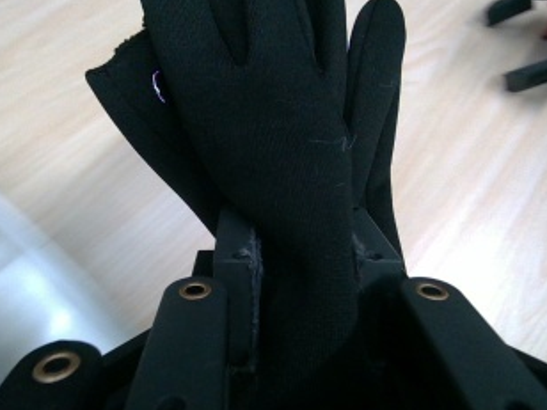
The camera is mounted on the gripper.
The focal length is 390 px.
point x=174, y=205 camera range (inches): 10.6
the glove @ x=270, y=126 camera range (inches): 3.5
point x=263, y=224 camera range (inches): 3.6
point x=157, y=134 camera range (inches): 4.2
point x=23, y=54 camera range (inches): 11.8
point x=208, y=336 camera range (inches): 2.4
